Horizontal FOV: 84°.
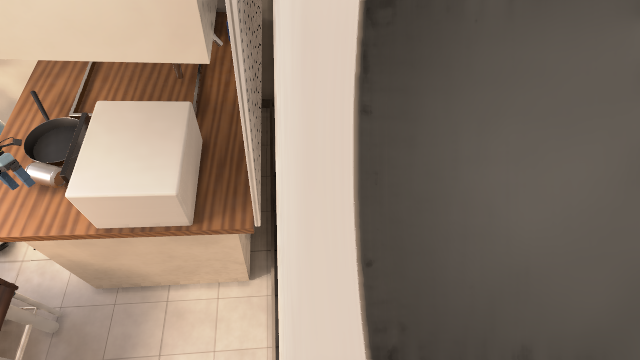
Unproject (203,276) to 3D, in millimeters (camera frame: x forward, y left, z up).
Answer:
(2150, 699, -579)

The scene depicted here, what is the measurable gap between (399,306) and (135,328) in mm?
2294

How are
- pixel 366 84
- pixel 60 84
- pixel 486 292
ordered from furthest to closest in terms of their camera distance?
pixel 60 84
pixel 366 84
pixel 486 292

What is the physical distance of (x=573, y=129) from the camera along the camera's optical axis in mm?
102

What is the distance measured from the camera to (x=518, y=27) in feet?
0.406

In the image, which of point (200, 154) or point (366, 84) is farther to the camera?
point (200, 154)

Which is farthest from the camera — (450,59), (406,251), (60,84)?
(60,84)

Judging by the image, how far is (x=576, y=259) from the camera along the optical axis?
0.102 metres

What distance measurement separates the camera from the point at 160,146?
4.528 feet

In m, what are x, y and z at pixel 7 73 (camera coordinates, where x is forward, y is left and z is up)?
(2.239, 1.953, 0.665)

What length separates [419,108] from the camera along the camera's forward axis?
0.209m

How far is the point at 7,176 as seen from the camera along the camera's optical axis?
1340 mm

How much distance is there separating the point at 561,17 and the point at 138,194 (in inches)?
53.78

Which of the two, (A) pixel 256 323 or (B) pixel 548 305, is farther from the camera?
(A) pixel 256 323

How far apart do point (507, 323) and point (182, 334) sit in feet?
7.579

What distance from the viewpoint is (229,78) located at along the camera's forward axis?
1991 millimetres

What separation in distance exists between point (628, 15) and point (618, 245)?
56 mm

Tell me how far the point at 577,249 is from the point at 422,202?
107 mm

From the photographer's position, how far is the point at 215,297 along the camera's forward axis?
2223mm

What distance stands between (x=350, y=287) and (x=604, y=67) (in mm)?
106

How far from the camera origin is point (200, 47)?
845mm

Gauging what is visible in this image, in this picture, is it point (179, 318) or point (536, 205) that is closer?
point (536, 205)

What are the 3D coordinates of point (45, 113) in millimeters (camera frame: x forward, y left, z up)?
(1669, 1279, 310)
